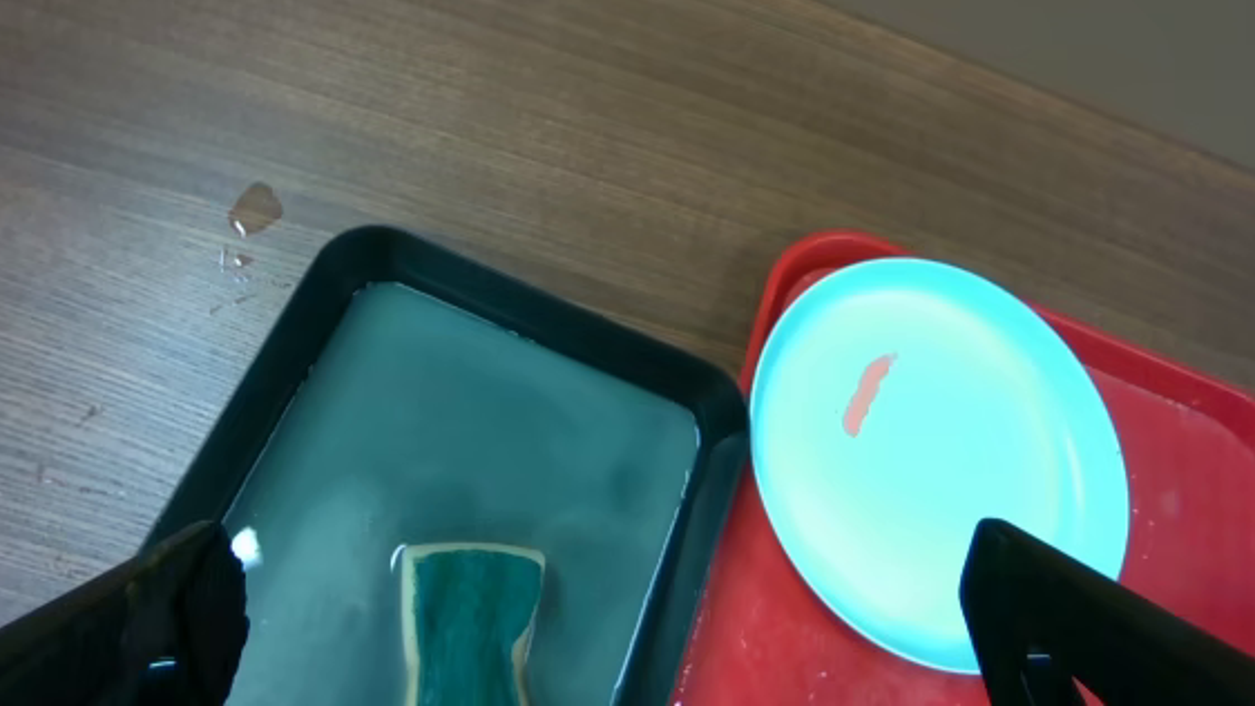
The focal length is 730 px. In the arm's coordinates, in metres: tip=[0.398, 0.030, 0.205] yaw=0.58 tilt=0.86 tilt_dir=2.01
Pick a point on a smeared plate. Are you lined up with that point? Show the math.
Smeared plate: at (912, 358)
Where the gripper would land if lowered straight down: (510, 590)
Gap right in the image ≈ 0.192 m
Gap up in the image ≈ 0.110 m
Image right, in the arm's axes = (cos(yaw), sin(yaw)) = (cos(0.58), sin(0.58)) = (0.836, 0.548)
Image up, in the arm's axes = (-sin(yaw), cos(yaw)) = (-0.548, 0.836)
Move = gap right × image right + gap up × image up = 0.192 × (0.836, 0.548) + 0.110 × (-0.548, 0.836) = (0.100, 0.197) m
New position = tip + move = (0.398, 0.030) + (0.100, 0.197) = (0.498, 0.227) m
Length of the move = √(0.100² + 0.197²) = 0.221 m
Lined up (within 0.02 m)? 0.221 ≥ 0.02, so no
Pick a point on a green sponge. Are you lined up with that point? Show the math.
Green sponge: at (472, 590)
Where the gripper would land if lowered straight down: (510, 590)
Gap right in the image ≈ -0.015 m
Gap up in the image ≈ -0.001 m
Image right, in the arm's axes = (cos(yaw), sin(yaw)) = (cos(0.58), sin(0.58)) = (0.836, 0.548)
Image up, in the arm's axes = (-sin(yaw), cos(yaw)) = (-0.548, 0.836)
Move = gap right × image right + gap up × image up = -0.015 × (0.836, 0.548) + (-0.001) × (-0.548, 0.836) = (-0.012, -0.009) m
New position = tip + move = (0.398, 0.030) + (-0.012, -0.009) = (0.386, 0.021) m
Length of the move = √((-0.012)² + (-0.009)²) = 0.015 m
Lined up (within 0.02 m)? 0.015 < 0.02, so yes
